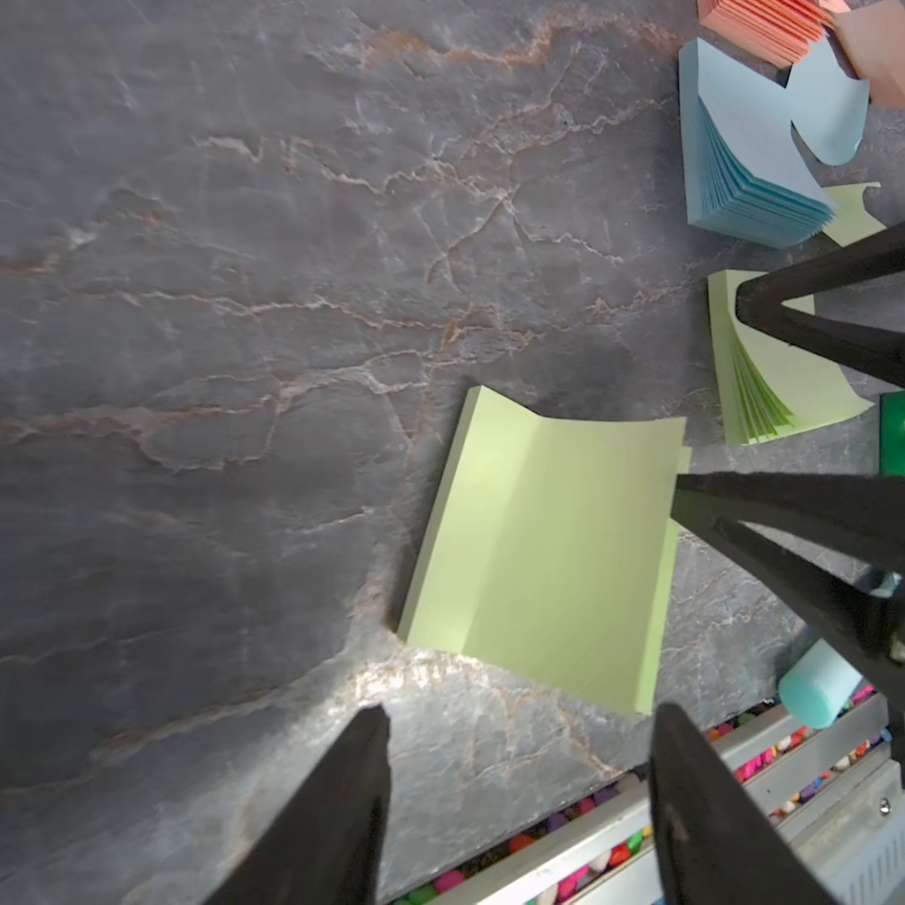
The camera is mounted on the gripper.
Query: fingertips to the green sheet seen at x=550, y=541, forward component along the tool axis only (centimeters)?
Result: 6.2 centimeters.
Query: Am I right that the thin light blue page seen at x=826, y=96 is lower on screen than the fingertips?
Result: No.
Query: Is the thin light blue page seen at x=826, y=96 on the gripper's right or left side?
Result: Right.
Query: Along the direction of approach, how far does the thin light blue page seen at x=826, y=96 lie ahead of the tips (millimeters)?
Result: 301 millimeters.
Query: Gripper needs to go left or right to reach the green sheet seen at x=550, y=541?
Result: Right.
